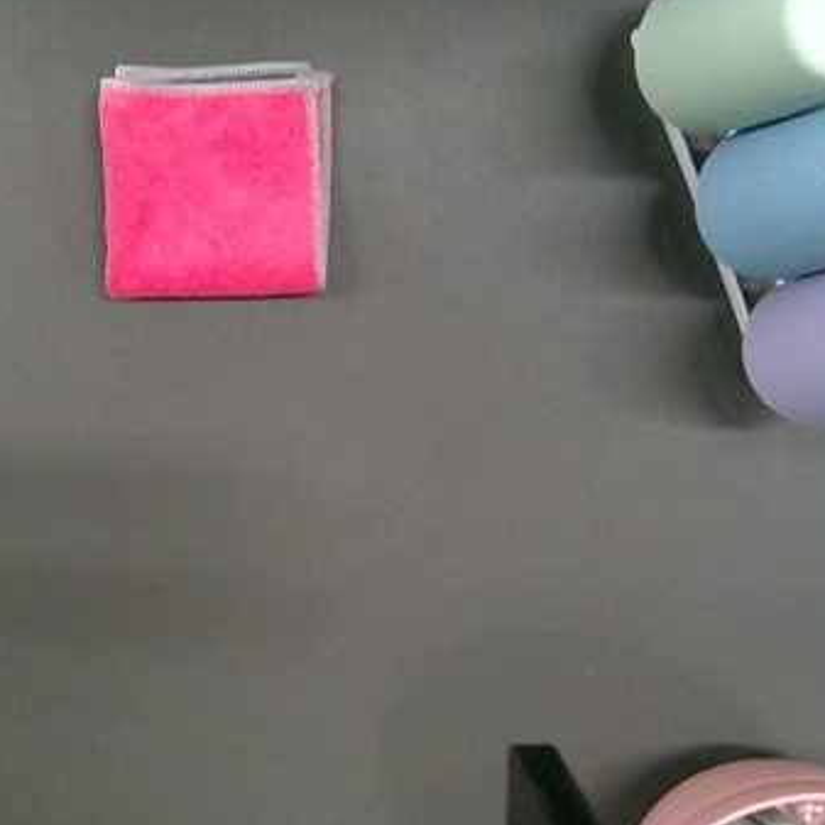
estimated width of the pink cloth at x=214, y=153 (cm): 11.9
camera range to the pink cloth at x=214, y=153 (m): 0.502
